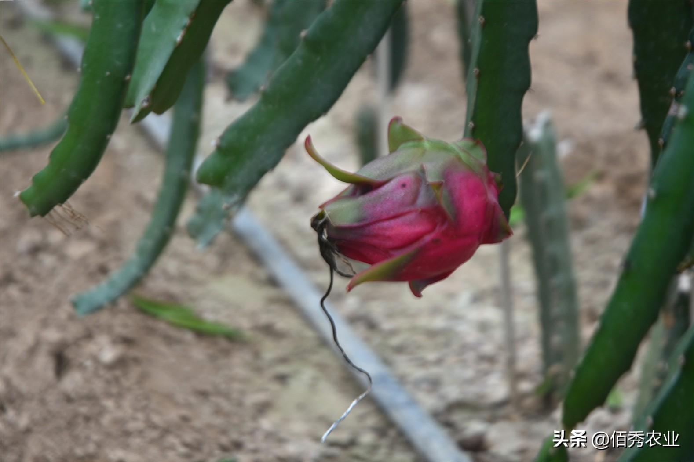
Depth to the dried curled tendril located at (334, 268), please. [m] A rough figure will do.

0.84 metres

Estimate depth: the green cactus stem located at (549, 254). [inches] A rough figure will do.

49 inches

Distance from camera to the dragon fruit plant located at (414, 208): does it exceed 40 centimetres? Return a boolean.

true

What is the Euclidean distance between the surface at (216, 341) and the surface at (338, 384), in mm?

152 millimetres

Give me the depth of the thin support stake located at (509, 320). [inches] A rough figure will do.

50 inches

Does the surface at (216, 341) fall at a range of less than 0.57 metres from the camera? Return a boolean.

false

